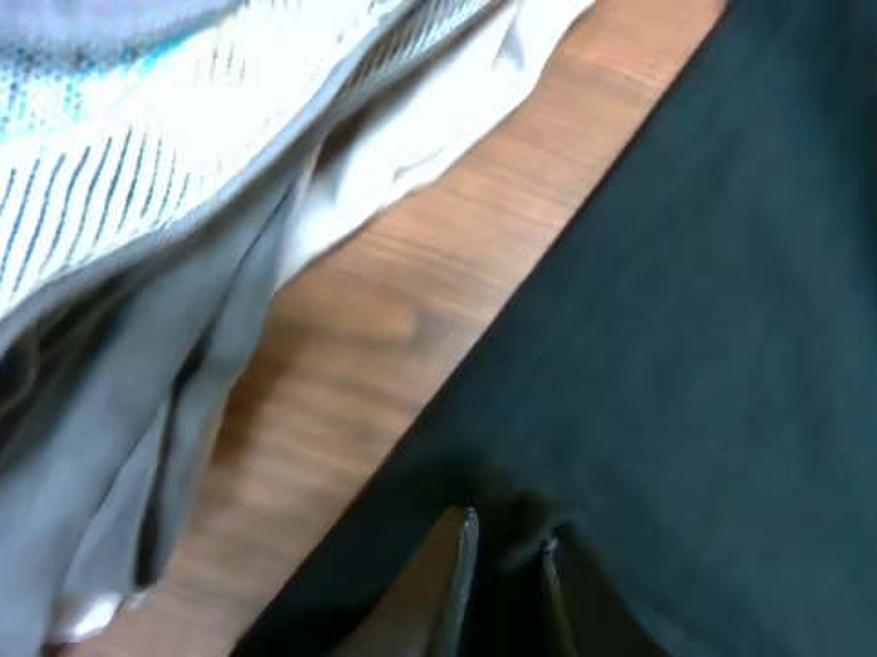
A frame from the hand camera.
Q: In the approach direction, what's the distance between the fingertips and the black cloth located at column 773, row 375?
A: ~7.7cm
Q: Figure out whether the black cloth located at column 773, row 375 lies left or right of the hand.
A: right
